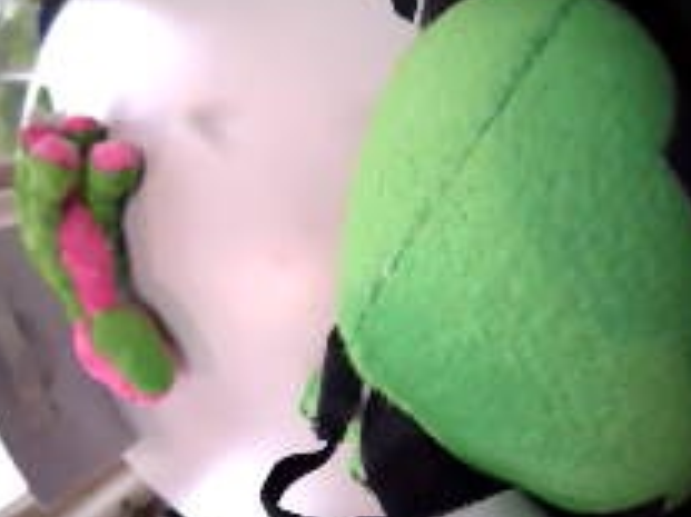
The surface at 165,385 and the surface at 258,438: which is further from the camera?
From the camera's viewpoint, the farther of the surface at 165,385 and the surface at 258,438 is the surface at 258,438.
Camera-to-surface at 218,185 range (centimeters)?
Measured from the camera, the surface at 218,185 is 11.0cm away.
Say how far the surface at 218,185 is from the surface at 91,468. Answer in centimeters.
The surface at 91,468 lies at a distance from the surface at 218,185 of about 34.4cm.
